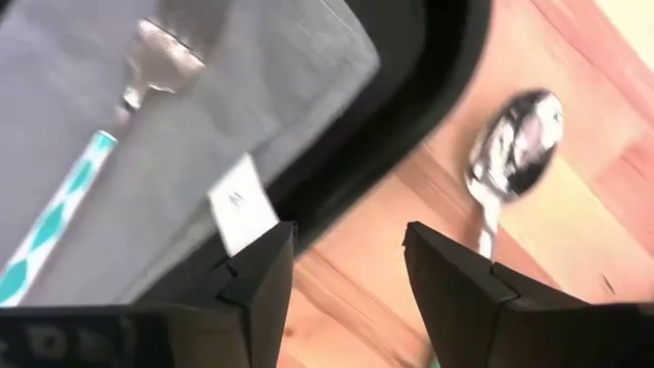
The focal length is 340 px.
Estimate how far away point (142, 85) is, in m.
0.15
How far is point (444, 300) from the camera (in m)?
0.08
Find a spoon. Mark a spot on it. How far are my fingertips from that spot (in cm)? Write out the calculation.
Where the fingertips would meet: pixel (355, 240), depth ≈ 10.9 cm
Spoon: pixel (507, 133), depth ≈ 15.4 cm
Ahead = object depth - fingertip depth = 15.4 - 10.9 = 4.5 cm
Right of the fingertips ≈ 7.5 cm
Down from the fingertips ≈ -4.2 cm
Straight-line distance = √(ahead² + right² + down²) = √(4.5² + 7.5² + (-4.2)²) = 9.7 cm
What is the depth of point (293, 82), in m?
0.15
